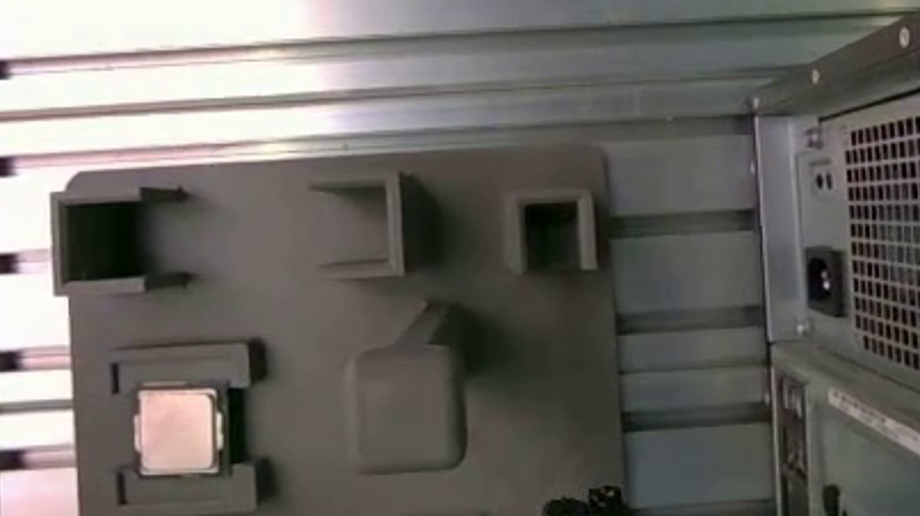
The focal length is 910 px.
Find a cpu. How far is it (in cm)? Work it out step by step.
Position in the image: (179, 430)
Edge pixels: (135, 431), (224, 431)
Size in pixels = 224 - 135 = 89 px
Actual size: about 3.4 cm
Distance = focal length * actual size / size in pixels = 910 * 3.4 / 89 = 34.8 cm
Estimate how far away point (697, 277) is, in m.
0.374
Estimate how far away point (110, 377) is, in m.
0.351
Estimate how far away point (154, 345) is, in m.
0.361
